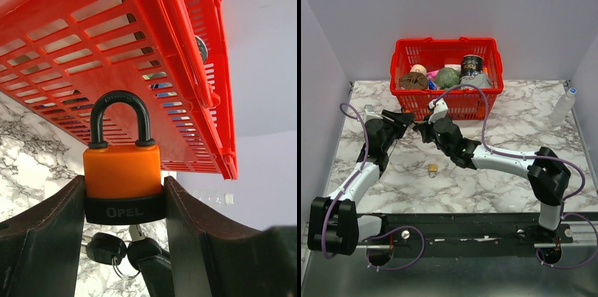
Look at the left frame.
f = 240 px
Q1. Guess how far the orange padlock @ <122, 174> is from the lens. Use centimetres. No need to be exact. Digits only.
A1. 13

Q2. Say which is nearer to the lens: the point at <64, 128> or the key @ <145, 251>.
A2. key @ <145, 251>

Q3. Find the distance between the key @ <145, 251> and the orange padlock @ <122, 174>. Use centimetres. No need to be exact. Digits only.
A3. 6

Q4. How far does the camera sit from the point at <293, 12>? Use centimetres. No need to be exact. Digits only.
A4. 47

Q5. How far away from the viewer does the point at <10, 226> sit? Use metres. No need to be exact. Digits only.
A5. 0.07

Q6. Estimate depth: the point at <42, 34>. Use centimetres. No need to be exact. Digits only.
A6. 18

